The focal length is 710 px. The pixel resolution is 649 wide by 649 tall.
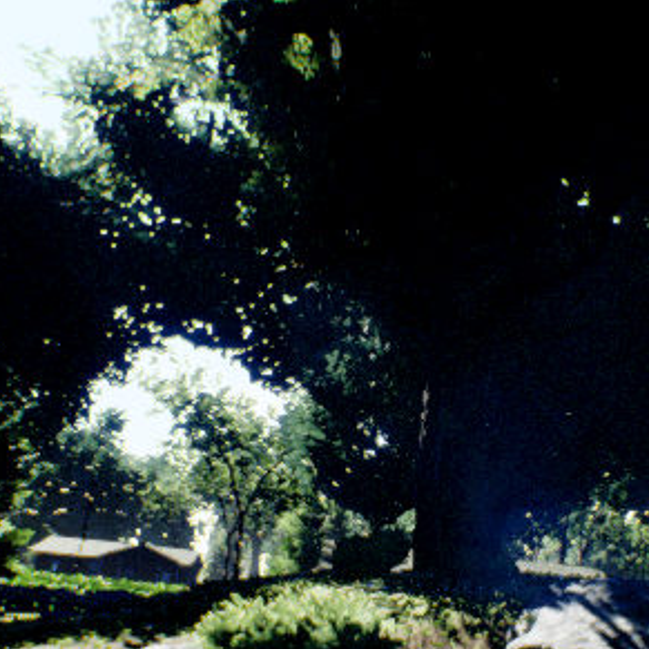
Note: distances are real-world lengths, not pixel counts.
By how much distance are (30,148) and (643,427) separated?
35.0m

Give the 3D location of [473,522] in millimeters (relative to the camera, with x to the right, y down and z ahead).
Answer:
(5579, 7409, 25105)

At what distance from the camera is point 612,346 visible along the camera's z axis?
32.9 meters

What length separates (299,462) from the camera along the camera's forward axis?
39562mm

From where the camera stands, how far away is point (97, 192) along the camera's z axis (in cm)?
3641

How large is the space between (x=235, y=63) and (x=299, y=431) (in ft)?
68.6

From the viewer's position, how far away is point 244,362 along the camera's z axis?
3016 cm

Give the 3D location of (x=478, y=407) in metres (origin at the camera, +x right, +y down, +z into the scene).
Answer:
(6.18, 3.37, 27.48)

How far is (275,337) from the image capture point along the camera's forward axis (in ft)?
99.0

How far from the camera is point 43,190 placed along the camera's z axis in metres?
34.9

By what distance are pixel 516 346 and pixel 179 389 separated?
33873 mm

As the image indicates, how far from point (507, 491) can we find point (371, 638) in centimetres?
3376

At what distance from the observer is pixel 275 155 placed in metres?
23.5

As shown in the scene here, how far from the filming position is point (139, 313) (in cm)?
2755

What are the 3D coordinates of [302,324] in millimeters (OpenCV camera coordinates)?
(-683, 208, 28262)

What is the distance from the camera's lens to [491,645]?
10.9m

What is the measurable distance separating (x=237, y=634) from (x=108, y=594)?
24.6m
